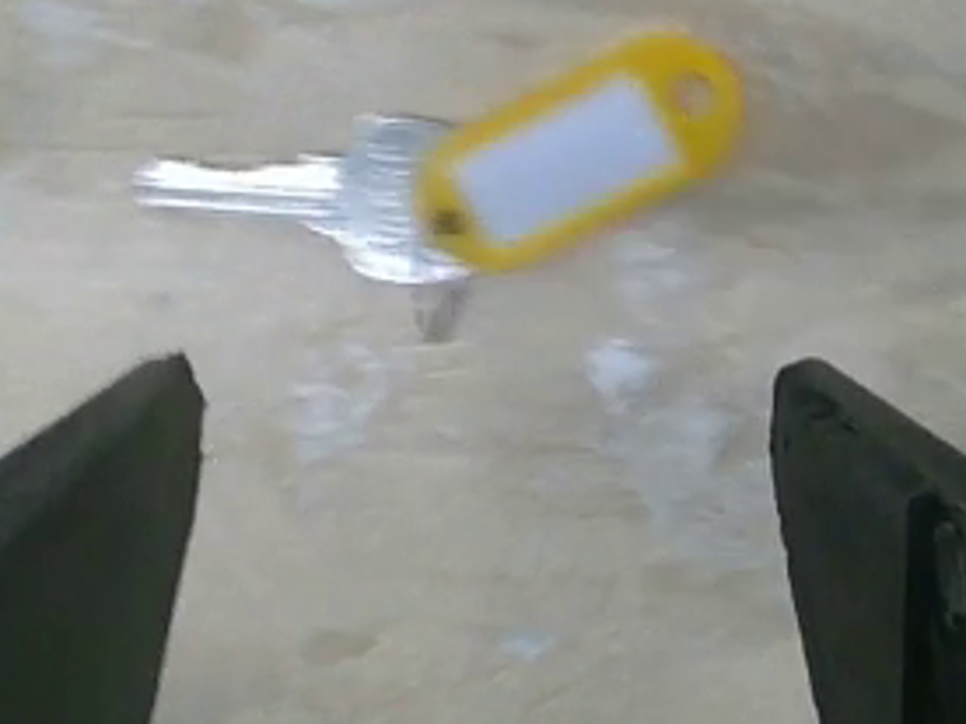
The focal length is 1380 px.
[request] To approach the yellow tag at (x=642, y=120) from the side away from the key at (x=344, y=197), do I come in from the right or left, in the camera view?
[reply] Right.
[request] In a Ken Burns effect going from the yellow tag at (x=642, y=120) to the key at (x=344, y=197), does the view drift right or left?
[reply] Left.
